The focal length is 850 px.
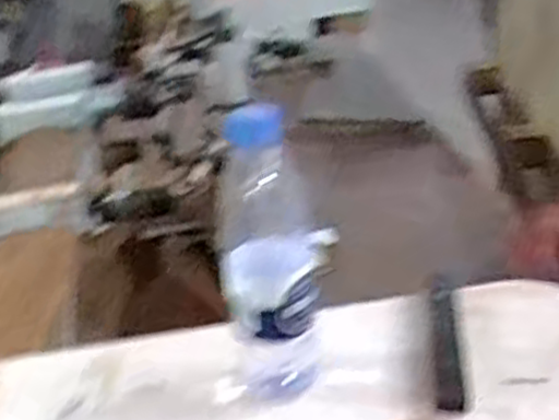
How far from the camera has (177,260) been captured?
164.4 cm

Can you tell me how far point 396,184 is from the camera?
1.466 metres

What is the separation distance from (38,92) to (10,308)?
3.002ft

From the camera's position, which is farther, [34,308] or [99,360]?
[34,308]

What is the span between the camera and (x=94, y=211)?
156.1cm

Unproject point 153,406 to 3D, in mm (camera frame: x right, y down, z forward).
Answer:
(-100, 155, 661)

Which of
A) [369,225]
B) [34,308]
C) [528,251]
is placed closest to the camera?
[528,251]

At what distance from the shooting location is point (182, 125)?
2040 millimetres

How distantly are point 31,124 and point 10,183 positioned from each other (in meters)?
0.305

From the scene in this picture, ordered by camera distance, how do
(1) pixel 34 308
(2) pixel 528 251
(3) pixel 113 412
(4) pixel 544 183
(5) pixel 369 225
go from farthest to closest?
(4) pixel 544 183
(5) pixel 369 225
(1) pixel 34 308
(2) pixel 528 251
(3) pixel 113 412

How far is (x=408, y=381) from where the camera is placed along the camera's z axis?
2.208ft

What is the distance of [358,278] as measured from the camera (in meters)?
1.585

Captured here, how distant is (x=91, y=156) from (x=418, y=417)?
5.675ft

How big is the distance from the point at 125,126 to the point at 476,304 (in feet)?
4.868

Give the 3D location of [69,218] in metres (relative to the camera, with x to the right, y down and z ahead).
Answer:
(-0.397, 0.015, 1.580)

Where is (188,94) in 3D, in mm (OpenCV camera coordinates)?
(-208, -260, 1936)

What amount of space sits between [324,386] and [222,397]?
85 millimetres

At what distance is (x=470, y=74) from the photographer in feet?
8.606

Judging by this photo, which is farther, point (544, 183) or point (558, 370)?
point (544, 183)

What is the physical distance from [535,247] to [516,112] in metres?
1.411

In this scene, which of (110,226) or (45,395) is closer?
(45,395)

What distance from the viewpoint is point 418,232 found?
1.514 m

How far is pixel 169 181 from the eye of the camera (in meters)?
1.546
